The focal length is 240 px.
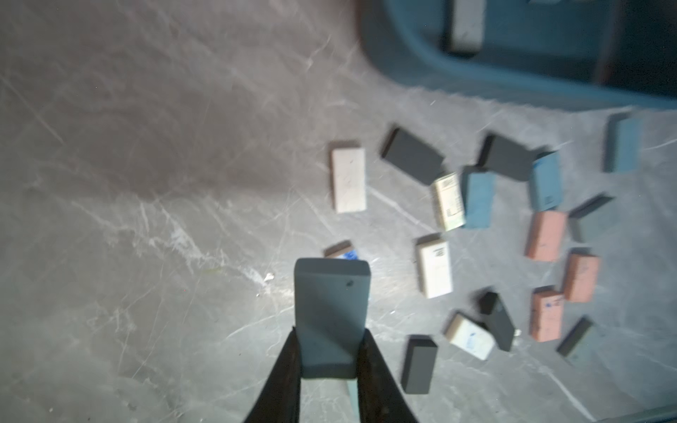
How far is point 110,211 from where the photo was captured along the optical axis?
0.532ft

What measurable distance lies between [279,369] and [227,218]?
125 mm

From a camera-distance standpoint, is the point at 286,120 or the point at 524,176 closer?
the point at 286,120

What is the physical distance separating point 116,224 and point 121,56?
103 mm

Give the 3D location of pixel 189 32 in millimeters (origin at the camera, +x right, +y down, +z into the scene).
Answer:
(-92, -108, 155)

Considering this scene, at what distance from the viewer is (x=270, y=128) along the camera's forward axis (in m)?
0.17

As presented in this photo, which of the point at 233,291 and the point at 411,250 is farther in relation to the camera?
the point at 411,250

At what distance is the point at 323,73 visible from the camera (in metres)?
0.17

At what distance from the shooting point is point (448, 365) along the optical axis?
22.9 centimetres

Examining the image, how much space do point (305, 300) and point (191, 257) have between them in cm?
13.6

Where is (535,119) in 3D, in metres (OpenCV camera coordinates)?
(0.178, -0.072, 0.206)

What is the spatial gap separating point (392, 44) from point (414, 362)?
23.0cm

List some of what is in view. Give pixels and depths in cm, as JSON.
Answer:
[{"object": "grey-blue eraser", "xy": [331, 311], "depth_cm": 7.9}]

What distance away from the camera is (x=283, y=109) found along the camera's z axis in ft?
0.56

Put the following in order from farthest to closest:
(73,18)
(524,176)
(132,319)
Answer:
(524,176)
(132,319)
(73,18)

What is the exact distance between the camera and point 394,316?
0.21 meters

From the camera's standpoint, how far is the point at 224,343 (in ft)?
0.62

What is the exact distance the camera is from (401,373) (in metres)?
0.22
